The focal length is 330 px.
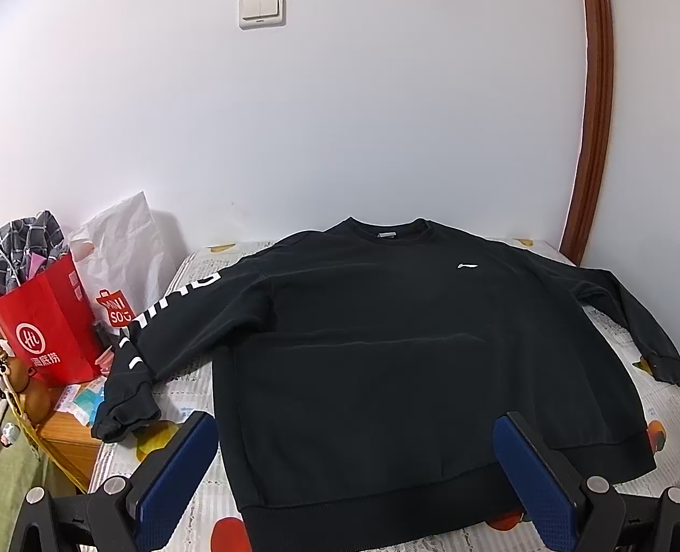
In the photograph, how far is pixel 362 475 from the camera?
0.245 m

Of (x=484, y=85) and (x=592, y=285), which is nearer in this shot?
(x=592, y=285)

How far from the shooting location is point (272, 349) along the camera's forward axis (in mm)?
385

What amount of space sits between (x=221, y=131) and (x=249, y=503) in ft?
2.001

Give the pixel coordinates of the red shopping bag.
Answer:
[47, 330]

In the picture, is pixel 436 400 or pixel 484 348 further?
pixel 484 348

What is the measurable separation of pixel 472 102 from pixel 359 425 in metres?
0.641

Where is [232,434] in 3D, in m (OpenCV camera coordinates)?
(-0.106, 0.148, 0.279)

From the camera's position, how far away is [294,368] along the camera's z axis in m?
0.358

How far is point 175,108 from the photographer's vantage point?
535 mm

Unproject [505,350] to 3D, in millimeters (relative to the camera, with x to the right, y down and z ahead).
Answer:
(208, 89, 372)

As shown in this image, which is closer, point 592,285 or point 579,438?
point 579,438

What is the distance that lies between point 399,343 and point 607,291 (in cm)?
40.2

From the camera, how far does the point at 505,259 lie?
58.9 centimetres

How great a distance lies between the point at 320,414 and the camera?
1.003ft

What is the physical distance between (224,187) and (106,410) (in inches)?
18.76

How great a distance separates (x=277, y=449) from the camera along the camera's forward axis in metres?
0.270

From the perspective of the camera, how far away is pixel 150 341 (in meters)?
0.393
